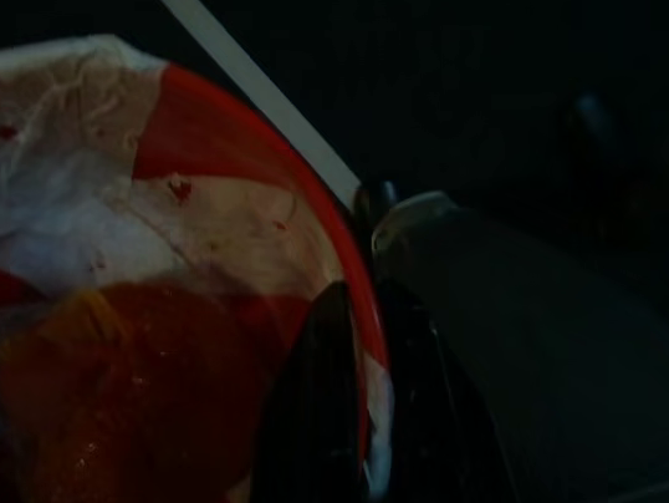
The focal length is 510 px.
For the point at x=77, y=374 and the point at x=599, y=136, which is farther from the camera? point at x=599, y=136
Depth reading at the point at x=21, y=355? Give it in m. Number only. 0.137
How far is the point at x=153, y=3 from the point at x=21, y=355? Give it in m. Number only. 0.634
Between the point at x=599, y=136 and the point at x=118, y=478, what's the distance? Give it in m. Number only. 0.650
